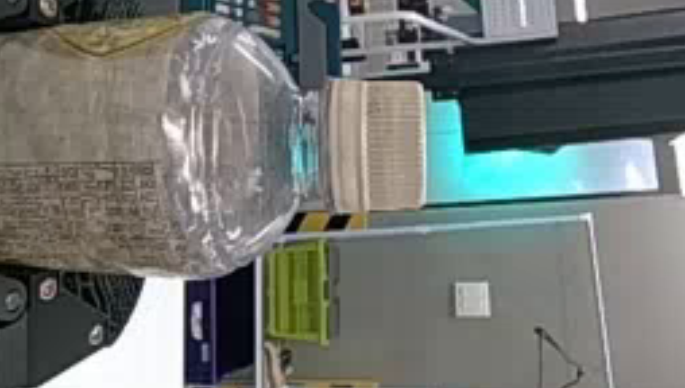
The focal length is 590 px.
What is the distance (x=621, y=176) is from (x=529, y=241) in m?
0.416

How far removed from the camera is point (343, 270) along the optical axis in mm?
2298

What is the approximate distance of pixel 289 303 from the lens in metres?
1.987

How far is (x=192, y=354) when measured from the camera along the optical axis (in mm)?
1787

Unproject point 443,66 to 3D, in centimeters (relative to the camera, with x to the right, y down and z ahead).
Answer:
(26.4, -33.5, 150.0)

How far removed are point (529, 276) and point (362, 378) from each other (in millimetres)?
723

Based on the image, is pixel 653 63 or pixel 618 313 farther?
pixel 618 313

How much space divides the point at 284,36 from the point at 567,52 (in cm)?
112.9

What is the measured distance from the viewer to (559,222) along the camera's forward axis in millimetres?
2139

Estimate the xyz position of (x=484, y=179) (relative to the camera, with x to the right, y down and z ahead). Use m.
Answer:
(0.541, -0.059, 2.225)

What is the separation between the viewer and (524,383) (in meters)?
2.110

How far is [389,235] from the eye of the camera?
2.246m

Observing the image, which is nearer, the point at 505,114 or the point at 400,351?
the point at 505,114

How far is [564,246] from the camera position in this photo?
2.129m

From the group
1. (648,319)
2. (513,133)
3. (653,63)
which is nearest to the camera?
(653,63)

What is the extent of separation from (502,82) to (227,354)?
1256 millimetres

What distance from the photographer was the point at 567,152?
7.121 feet

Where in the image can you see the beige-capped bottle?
[47,146]
